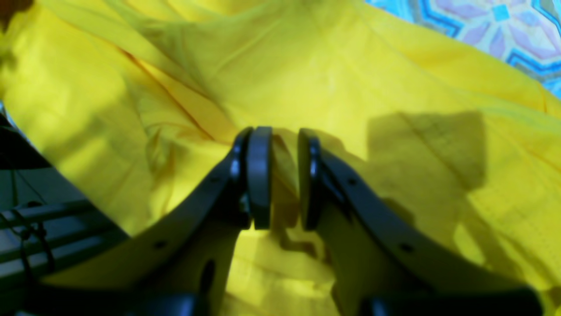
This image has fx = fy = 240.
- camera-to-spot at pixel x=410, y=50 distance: 13 centimeters
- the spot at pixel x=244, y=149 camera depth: 10 centimeters
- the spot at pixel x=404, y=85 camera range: 13 centimeters
